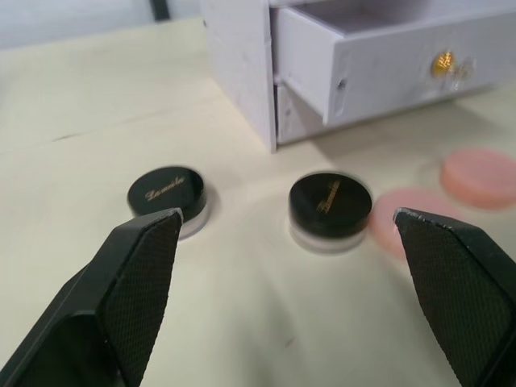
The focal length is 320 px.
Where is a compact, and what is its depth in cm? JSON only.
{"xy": [171, 187], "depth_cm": 22.0}
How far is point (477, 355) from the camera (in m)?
0.064
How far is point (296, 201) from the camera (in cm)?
20.1
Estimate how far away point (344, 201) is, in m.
0.197
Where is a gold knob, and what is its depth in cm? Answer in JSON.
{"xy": [443, 66], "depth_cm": 18.4}
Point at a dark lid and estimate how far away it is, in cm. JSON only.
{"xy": [330, 205], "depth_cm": 19.5}
